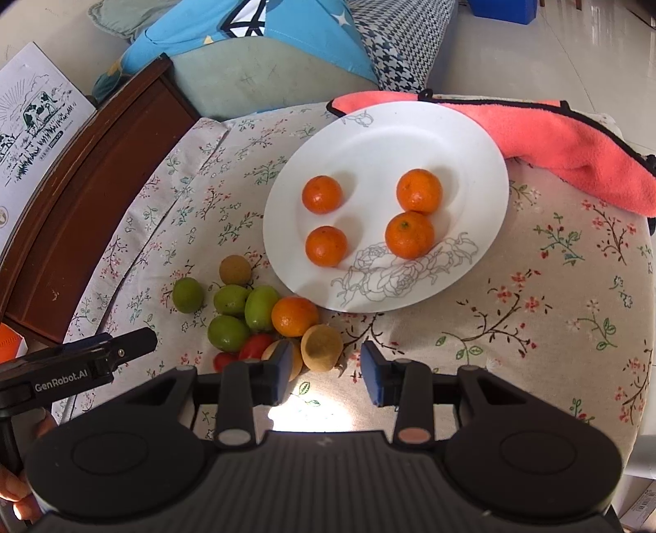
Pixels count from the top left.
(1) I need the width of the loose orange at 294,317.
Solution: The loose orange at 294,317 has a width of 3.2 cm.
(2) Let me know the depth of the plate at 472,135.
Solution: Looking through the camera, the plate at 472,135 is about 20.5 cm away.
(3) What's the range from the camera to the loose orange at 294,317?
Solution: The camera is separated from the loose orange at 294,317 by 19.5 cm.
